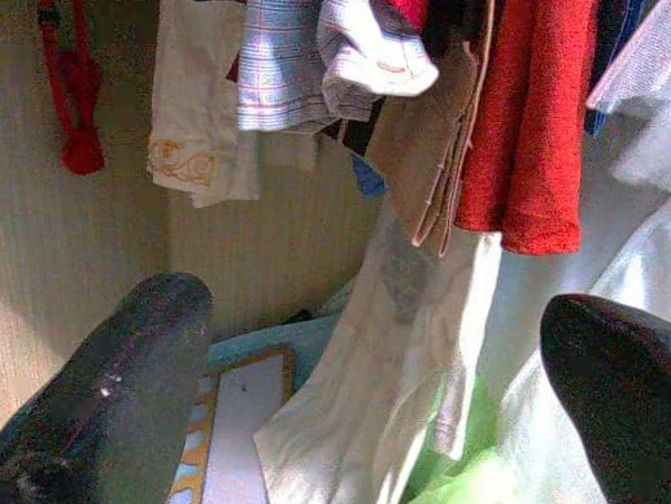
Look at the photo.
Depth to point x=90, y=426, please. [cm] Reply in plain English.
Maybe 6.0 centimeters.
Depth to point x=480, y=461, please. [cm] Reply in plain English.
Maybe 41.9 centimeters.
Depth to point x=556, y=246, please. [cm] Reply in plain English.
Maybe 19.8 centimeters.
Depth to point x=126, y=353, please. [cm] Reply in plain English.
Maybe 7.0 centimeters.
Depth to point x=617, y=416, please. [cm] Reply in plain English.
Maybe 7.8 centimeters.
Depth to point x=44, y=318, please. [cm] Reply in plain English.
Maybe 46.7 centimeters.
